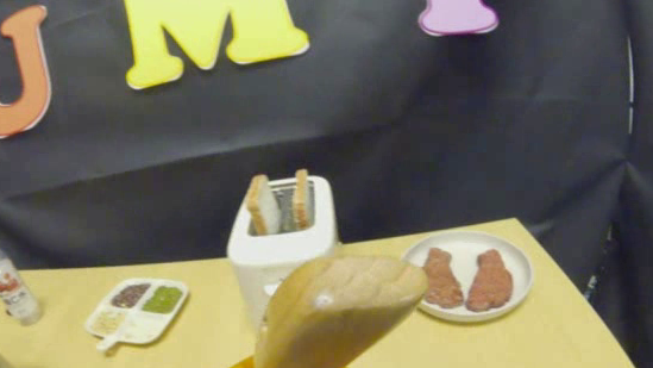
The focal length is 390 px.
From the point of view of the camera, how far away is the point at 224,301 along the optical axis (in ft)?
1.843

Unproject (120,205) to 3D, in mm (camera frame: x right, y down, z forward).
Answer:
(-447, 48, 751)

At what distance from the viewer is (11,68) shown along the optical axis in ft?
1.952

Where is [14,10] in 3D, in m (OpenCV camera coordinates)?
(-0.660, -0.460, 0.546)

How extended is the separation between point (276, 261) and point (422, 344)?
22.2cm

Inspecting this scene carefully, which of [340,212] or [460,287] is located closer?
[460,287]

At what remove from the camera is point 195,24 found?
2.157 ft

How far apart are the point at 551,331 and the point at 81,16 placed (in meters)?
1.026

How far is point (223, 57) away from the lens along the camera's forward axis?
0.686 metres

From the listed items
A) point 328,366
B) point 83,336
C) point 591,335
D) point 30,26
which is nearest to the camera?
point 328,366

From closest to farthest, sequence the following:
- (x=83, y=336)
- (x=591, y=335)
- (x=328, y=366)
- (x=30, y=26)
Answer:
1. (x=328, y=366)
2. (x=591, y=335)
3. (x=83, y=336)
4. (x=30, y=26)

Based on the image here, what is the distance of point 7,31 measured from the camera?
1.833 feet

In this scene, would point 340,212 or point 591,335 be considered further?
point 340,212

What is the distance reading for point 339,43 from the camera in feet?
2.250

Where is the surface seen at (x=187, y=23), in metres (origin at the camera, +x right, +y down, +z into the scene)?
(-0.259, -0.361, 0.654)

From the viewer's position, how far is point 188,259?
0.812m

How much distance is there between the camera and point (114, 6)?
616mm

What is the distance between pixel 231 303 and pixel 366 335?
0.534 metres

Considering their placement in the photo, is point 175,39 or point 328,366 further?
point 175,39

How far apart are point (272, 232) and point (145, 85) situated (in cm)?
46.5

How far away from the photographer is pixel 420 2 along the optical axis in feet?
2.151

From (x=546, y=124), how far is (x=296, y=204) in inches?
24.67

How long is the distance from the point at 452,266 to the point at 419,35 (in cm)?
47.9
